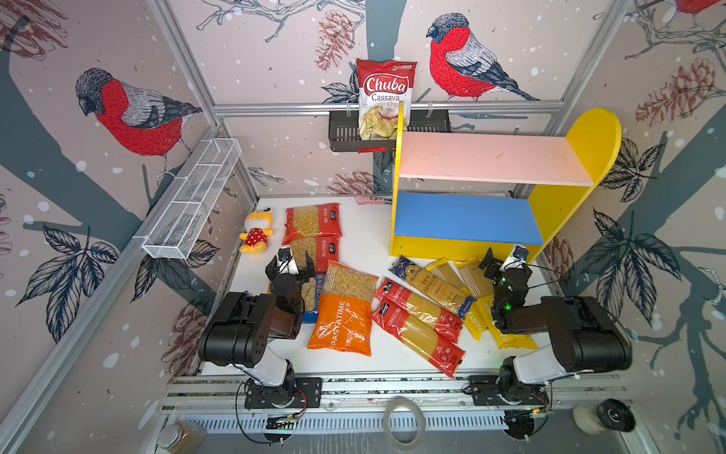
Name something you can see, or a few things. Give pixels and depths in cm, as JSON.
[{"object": "black white roller wheel", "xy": [609, 412], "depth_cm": 62.2}]
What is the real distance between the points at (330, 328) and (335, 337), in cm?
3.0
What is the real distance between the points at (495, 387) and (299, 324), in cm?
55.5
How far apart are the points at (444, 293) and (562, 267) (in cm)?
46.4
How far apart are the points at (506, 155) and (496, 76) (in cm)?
31.8
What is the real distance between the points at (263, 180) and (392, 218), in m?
0.669
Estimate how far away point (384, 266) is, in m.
0.997
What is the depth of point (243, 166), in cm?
113.7
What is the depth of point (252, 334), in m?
0.462
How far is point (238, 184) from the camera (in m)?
1.167
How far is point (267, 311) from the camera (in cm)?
60.3
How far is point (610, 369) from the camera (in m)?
0.447
